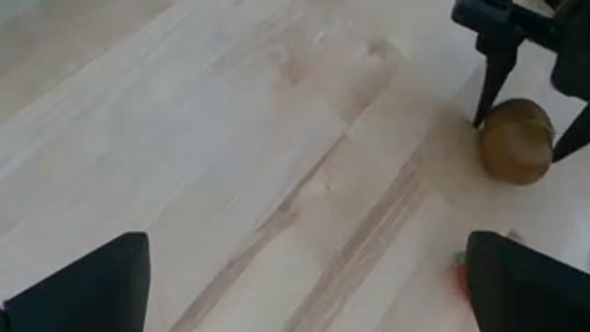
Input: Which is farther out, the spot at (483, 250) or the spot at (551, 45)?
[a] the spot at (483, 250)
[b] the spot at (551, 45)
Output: [b]
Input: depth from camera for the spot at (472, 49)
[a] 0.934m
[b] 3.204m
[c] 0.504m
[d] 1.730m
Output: [c]
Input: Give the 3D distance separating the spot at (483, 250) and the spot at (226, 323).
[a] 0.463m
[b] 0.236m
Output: [b]
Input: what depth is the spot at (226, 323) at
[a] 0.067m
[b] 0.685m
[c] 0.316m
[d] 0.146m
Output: [c]
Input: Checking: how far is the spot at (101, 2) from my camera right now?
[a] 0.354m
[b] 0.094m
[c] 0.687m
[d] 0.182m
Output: [a]
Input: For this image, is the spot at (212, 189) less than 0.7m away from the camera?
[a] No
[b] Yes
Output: [b]
